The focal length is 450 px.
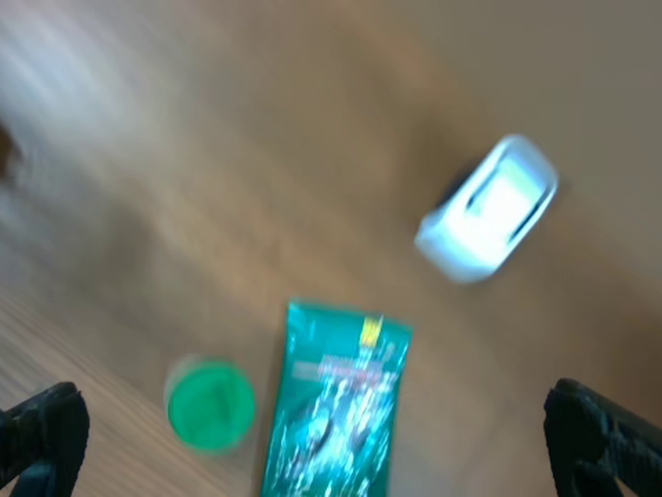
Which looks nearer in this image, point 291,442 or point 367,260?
point 291,442

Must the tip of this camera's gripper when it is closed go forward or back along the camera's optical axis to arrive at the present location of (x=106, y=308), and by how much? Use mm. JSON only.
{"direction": "forward", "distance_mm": 294}

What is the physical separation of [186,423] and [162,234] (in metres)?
0.177

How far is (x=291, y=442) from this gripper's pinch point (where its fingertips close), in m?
0.357

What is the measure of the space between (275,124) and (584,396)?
435 millimetres

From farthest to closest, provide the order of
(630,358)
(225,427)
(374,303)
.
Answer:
(630,358), (374,303), (225,427)

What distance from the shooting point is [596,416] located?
0.257 ft

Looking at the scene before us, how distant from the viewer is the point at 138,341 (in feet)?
1.297

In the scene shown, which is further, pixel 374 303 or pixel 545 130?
pixel 545 130

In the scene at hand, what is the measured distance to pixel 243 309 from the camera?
43.4 cm

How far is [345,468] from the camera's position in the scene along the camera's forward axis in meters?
0.434

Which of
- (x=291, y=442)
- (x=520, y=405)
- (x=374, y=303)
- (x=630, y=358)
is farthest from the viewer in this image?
(x=630, y=358)

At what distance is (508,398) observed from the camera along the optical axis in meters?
0.530

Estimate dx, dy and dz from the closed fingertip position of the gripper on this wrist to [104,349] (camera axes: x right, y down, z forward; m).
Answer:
(-0.195, 0.055, 0.289)

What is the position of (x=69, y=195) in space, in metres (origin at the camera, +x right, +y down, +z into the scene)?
(-0.234, -0.047, 0.391)

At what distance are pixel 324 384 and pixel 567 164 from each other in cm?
41.1

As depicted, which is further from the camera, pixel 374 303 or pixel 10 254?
pixel 374 303

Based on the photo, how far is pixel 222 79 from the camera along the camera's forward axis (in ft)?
1.508

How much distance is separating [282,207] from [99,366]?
22.4 centimetres

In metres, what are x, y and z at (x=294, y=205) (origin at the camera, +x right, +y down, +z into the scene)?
(-0.039, -0.045, 0.469)

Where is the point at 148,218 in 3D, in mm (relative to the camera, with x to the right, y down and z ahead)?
(-171, -28, 413)

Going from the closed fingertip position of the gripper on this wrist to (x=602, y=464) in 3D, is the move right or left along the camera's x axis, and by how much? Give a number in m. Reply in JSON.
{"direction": "right", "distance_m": 0.048}

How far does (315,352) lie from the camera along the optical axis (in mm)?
433

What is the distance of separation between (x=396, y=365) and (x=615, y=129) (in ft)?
1.151

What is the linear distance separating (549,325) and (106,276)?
51.2 cm

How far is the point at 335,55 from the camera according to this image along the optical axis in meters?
0.513

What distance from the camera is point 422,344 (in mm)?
500
